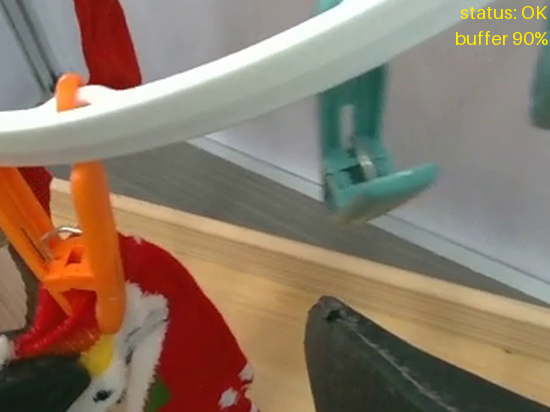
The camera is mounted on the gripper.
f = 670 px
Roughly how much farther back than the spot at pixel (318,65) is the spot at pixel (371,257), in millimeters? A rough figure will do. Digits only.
509

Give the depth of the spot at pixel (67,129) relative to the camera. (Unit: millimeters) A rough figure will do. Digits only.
116

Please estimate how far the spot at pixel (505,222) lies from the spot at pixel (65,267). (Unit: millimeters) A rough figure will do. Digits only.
469

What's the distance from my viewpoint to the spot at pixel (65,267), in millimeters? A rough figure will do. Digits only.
170

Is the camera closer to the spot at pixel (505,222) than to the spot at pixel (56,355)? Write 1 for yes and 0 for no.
0

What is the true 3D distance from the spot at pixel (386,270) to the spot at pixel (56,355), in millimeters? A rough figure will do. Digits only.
391

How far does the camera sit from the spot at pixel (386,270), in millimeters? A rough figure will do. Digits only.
542

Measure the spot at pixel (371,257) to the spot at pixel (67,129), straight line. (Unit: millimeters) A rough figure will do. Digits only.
521

